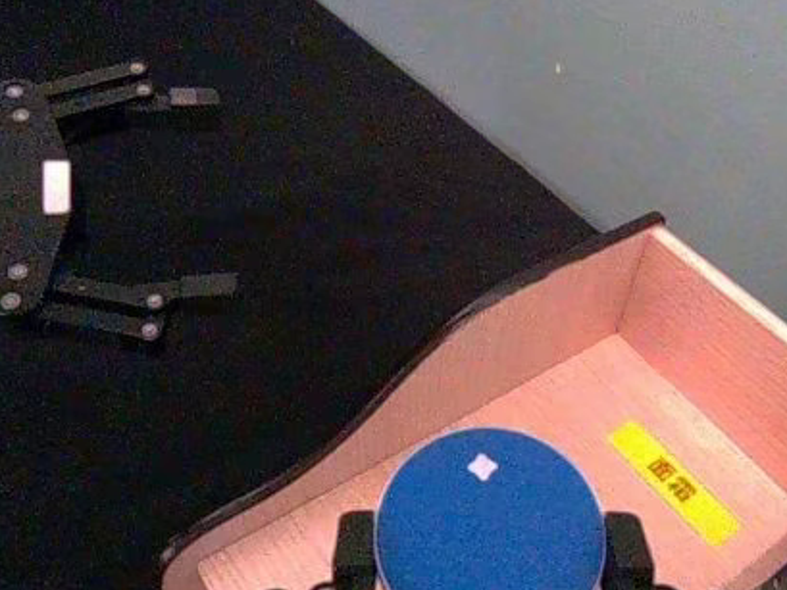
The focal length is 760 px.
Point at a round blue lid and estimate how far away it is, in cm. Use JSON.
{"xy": [489, 548], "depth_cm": 15.3}
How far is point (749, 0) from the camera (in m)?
0.328
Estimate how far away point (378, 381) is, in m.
0.377
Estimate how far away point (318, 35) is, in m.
0.613
